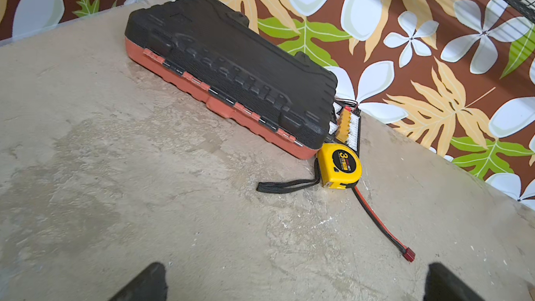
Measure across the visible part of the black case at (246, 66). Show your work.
Real size ≈ 25.8 cm
Edge pixels: (151, 7), (331, 118)
Size in the image = √((331 − 151)² + (118 − 7)²) = 211 px
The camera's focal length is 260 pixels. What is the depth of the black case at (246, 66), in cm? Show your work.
Depth = focal length × real size / size in the image = 260 × 25.8 / 211 = 31.8 cm
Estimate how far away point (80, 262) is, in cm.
17.2
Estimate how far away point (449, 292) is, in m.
0.08
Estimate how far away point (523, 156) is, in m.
0.62
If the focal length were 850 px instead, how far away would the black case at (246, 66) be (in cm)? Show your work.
Depth = focal length × real size / size in the image = 850 × 25.8 / 211 = 103.9 cm
